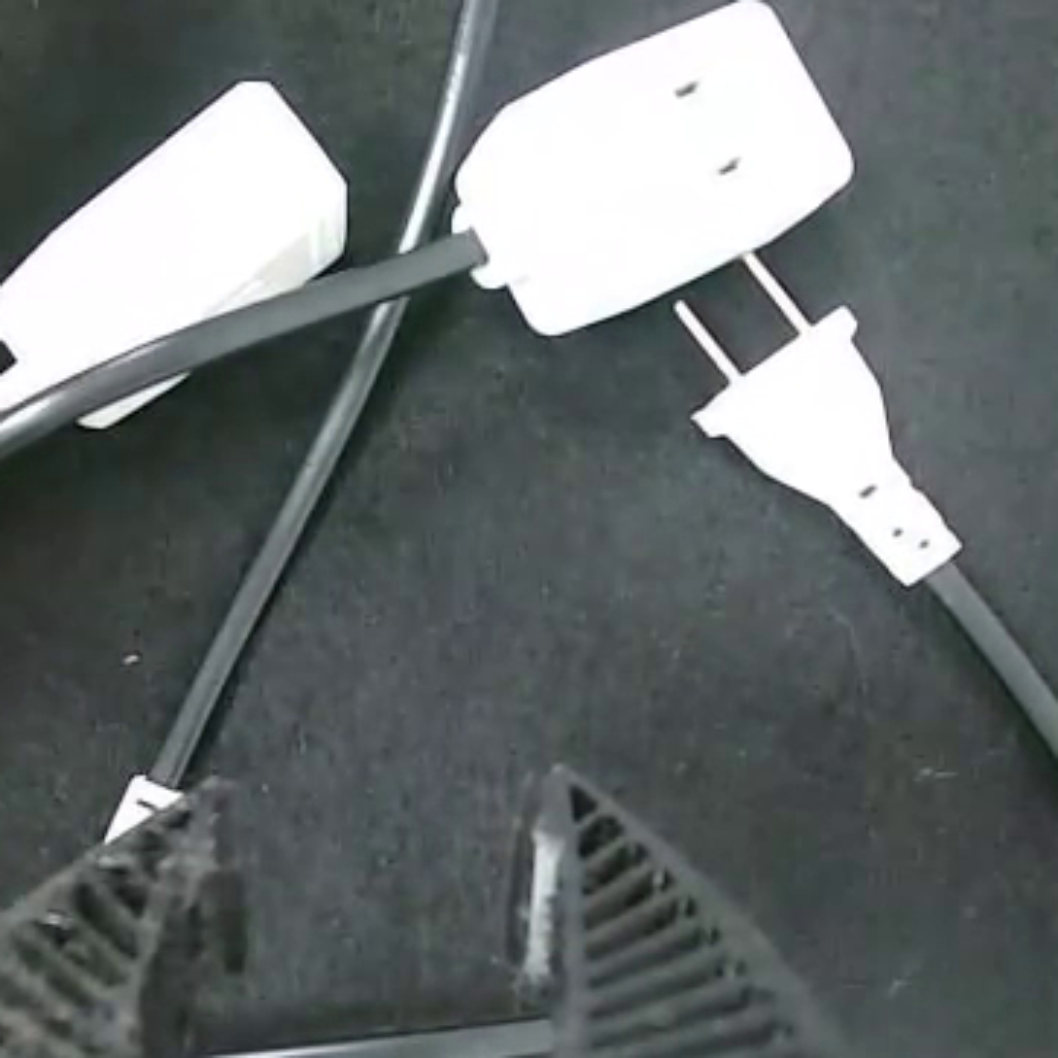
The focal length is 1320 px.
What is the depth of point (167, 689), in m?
0.198
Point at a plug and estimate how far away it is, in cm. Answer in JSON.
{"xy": [826, 418], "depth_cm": 18.7}
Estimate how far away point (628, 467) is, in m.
0.198
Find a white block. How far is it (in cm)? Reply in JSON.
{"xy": [173, 252], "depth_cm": 17.4}
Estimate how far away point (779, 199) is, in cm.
17.9
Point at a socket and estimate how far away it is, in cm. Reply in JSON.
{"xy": [660, 164], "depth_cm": 17.6}
